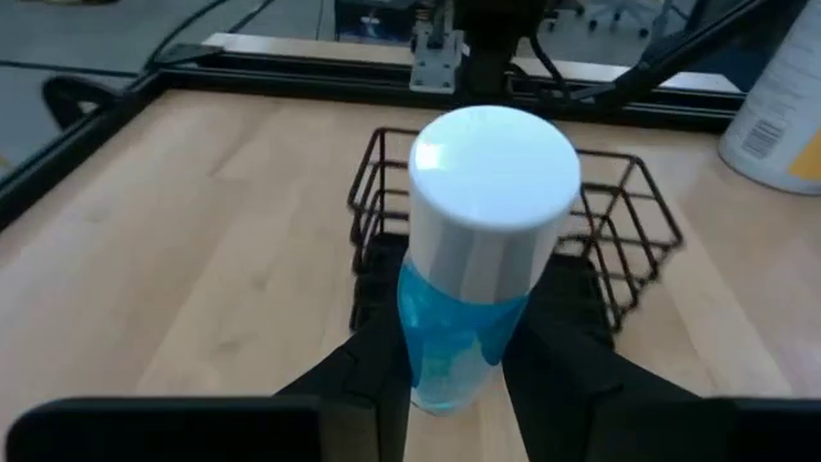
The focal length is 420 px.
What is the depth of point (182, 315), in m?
0.26
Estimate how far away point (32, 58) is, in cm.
248.8
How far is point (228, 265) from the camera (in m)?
0.29
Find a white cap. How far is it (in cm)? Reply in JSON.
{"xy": [494, 168], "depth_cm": 5.6}
